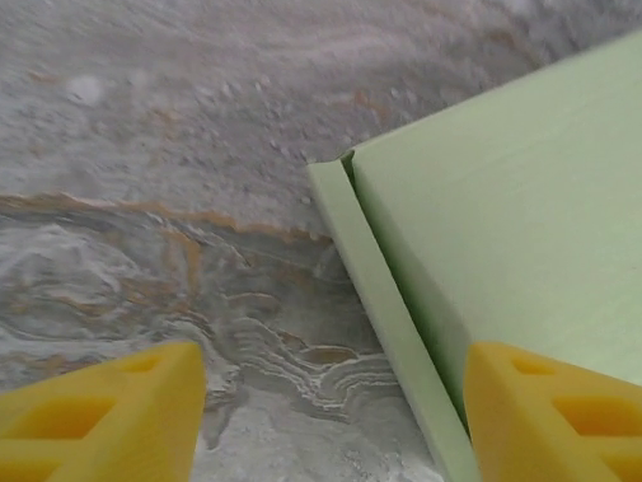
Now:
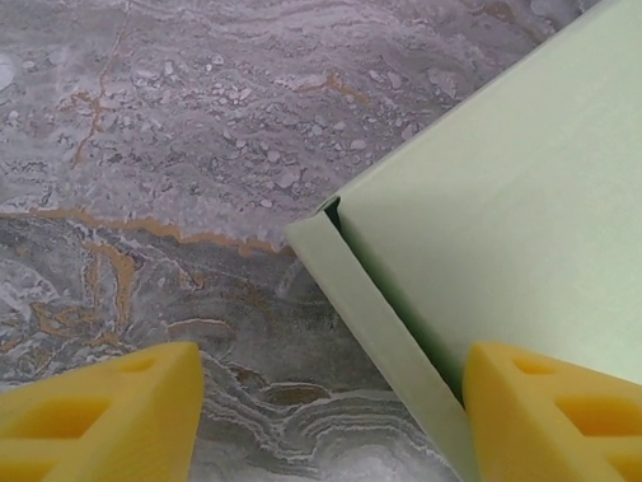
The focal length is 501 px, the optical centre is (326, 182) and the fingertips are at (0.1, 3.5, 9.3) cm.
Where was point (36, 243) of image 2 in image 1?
[121, 230]
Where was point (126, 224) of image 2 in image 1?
[192, 215]
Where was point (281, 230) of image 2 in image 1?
[317, 221]
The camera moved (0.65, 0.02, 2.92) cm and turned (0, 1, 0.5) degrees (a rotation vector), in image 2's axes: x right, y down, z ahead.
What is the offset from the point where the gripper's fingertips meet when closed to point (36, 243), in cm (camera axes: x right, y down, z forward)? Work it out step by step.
Match in image 1: (121, 230)
Lens distortion: small
Without the rotation = (121, 230) rotated by (0, -1, -0.5) degrees = (111, 232)
Parallax in x = 111 - 36 = 75 px
Pixels from centre = 111 - 326 = -215 px
Depth = (focal length * move right - pixels from centre * move ahead) / parallax = (501 * 0.65 - (-215) * 2.92) / 75 = (325.65 - (-627.8)) / 75 = 953.45 / 75 = 12.7 cm
Right of the camera: about -7.5 cm
Down from the camera: about 1.6 cm
Offset = (right, down, depth) - fingertips = (-7.5, 1.6, 12.7) - (0.1, 3.5, 9.3) = (-7.6, -1.9, 3.4) cm
Between the fingers? no
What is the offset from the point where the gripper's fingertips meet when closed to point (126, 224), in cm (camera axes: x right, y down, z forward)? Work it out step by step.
Match in image 1: (192, 215)
Lens distortion: small
Without the rotation = (192, 215) rotated by (0, -1, -0.5) degrees = (183, 216)
Parallax in x = 183 - 126 = 57 px
Pixels from centre = 183 - 326 = -143 px
Depth = (focal length * move right - pixels from centre * move ahead) / parallax = (501 * 0.65 - (-143) * 2.92) / 57 = (325.65 - (-417.56)) / 57 = 743.21 / 57 = 13.0 cm
Right of the camera = (x - centre x) * depth / focal length = (126 - 326) * 13.0 / 501 = -5.2 cm
Down from the camera = (y - centre y) * depth / focal length = (224 - 182) * 13.0 / 501 = 1.1 cm
Offset = (right, down, depth) - fingertips = (-5.2, 1.1, 13.0) - (0.1, 3.5, 9.3) = (-5.3, -2.4, 3.7) cm
Between the fingers? no
